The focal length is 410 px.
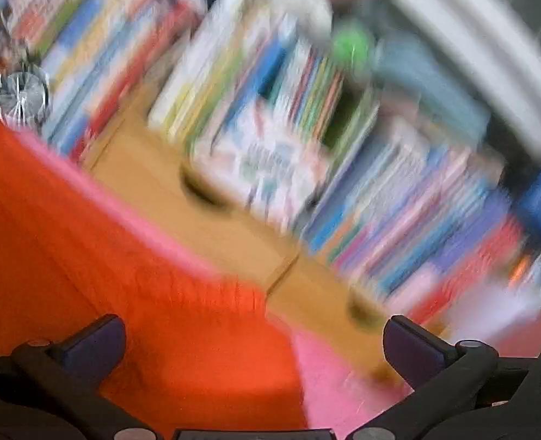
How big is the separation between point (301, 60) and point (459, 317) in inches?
15.23

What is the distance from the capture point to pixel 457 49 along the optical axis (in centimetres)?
59.2

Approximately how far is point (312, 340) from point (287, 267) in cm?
9.0

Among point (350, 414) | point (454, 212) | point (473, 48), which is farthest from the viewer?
point (473, 48)

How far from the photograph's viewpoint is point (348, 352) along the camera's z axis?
46.5 centimetres

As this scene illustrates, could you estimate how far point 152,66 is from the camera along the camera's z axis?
400 millimetres

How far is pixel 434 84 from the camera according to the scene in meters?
0.501

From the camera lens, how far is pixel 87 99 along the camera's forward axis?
0.417 meters

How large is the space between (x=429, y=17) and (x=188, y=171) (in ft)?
1.566

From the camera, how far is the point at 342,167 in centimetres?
47.6

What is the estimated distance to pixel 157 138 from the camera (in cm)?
40.8

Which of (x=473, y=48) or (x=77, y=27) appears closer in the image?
(x=77, y=27)

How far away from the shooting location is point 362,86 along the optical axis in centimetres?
48.1

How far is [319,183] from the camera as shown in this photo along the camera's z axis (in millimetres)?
443

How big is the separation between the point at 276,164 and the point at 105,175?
17.9 cm

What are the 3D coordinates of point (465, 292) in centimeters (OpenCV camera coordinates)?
(26.8, 9.8, 51.0)

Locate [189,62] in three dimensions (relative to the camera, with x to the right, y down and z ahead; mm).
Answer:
(-95, -186, 452)

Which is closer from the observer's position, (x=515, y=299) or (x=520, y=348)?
(x=520, y=348)

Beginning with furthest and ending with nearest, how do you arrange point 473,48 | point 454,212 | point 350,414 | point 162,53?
point 473,48, point 454,212, point 162,53, point 350,414

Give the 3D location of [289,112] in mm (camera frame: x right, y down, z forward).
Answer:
(24, -129, 482)

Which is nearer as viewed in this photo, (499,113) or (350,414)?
(350,414)

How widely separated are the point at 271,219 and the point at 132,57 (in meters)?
0.238

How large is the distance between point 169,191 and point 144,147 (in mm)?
53
